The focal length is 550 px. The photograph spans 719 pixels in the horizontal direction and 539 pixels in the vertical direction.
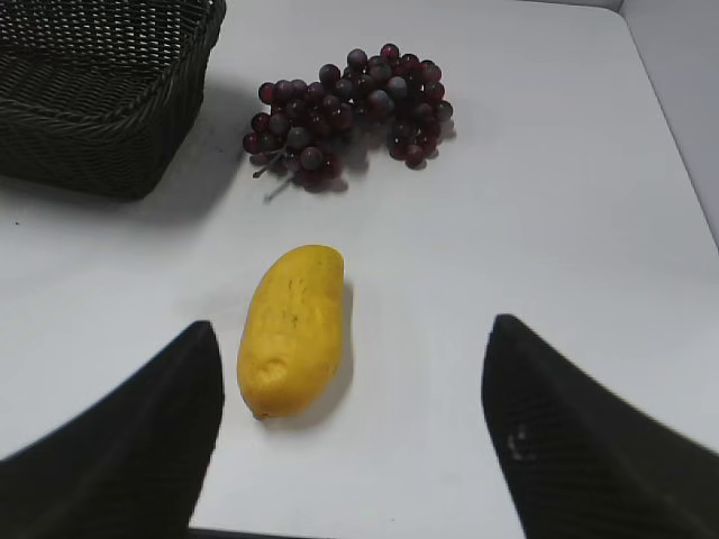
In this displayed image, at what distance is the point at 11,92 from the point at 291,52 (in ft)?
0.855

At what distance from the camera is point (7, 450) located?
32.6 cm

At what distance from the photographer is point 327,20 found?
0.613 m

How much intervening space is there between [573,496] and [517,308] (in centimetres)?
33.8

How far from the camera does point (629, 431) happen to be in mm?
76

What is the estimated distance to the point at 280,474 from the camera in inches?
12.91

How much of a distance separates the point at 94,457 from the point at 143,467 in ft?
0.033

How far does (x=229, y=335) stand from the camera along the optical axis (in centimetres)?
37.9

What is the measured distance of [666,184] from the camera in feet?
1.613

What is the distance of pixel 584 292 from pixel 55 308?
1.250 feet

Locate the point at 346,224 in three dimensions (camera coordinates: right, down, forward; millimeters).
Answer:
(-12, -20, 443)

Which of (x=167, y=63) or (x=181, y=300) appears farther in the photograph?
(x=167, y=63)

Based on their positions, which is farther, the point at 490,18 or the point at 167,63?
the point at 490,18

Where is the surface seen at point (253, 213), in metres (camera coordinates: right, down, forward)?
(-0.088, -0.028, 0.444)

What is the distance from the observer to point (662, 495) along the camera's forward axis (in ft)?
0.199

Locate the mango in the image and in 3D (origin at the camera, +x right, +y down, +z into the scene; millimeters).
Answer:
(290,328), at (-42, 47, 325)

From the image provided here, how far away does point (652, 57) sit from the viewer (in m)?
0.587

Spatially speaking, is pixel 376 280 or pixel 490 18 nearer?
pixel 376 280
